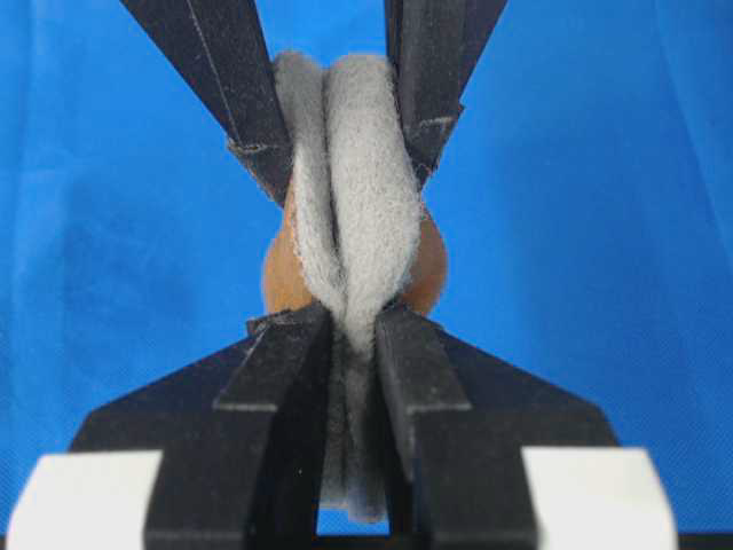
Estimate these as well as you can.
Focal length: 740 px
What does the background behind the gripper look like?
A bright blue, fabric-like surface
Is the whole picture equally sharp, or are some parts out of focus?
No, the gripper parts closest to the camera at the bottom are blurry, while the fuzzy grey material is sharper.
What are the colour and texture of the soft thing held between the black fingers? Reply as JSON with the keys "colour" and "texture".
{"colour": "grey", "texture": "fuzzy"}
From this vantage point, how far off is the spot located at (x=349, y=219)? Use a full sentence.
The spot located at (x=349, y=219) has a depth from the camera of 5.9 inches.
